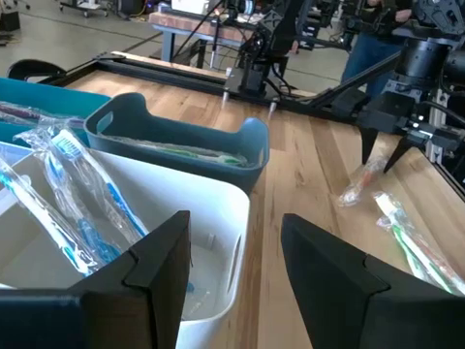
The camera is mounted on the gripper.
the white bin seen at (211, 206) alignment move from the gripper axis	0.8 centimetres to the left, 7.1 centimetres down
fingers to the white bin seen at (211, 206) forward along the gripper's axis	17.1 centimetres
